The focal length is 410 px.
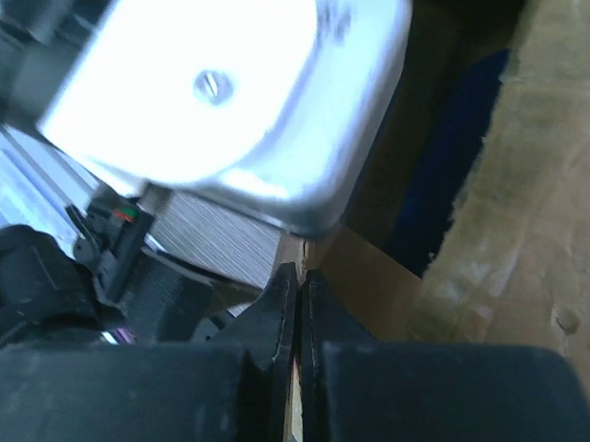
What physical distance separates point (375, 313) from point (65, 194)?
1.344ft

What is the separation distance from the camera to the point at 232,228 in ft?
1.115

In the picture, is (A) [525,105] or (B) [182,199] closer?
(A) [525,105]

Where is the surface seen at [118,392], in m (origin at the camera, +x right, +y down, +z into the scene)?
(-0.014, 0.013, 0.032)

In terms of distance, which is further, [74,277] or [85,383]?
[74,277]

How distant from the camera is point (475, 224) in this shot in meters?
0.142

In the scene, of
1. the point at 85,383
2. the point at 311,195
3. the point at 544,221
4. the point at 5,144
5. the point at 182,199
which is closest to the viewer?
the point at 85,383

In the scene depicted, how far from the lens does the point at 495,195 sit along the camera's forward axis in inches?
5.53

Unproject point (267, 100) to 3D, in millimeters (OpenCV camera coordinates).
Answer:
(-4, -16, 56)

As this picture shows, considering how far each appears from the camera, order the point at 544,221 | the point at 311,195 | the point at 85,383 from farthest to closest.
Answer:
the point at 544,221 → the point at 311,195 → the point at 85,383

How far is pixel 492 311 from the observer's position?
5.38 inches

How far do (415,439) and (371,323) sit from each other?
12.6 cm

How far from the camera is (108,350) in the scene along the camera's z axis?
0.111ft

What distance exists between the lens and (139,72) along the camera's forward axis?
0.212 ft

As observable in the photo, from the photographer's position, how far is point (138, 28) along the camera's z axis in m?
0.063

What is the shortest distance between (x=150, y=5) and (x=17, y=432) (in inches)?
2.28

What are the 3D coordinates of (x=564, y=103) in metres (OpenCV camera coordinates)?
(0.090, -0.039, 0.134)

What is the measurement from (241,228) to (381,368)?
307 millimetres

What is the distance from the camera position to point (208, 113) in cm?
6.1

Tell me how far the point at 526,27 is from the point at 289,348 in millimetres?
141

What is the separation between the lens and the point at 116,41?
6.4cm

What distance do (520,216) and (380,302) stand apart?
0.057 meters

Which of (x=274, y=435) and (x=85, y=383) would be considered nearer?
(x=85, y=383)
